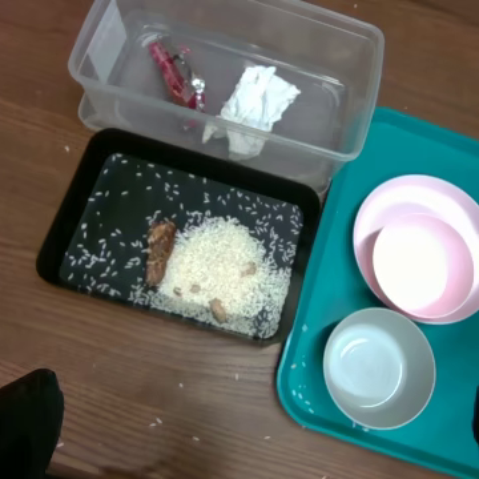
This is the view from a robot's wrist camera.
Input: If I tell you to grab whichever is farther right in the image, which do you take, the white tissue or the red-and-silver wrapper?
Output: the white tissue
Input: After rotating the photo 90 degrees clockwise, is the white tissue lower or higher than the red-and-silver wrapper?
Output: lower
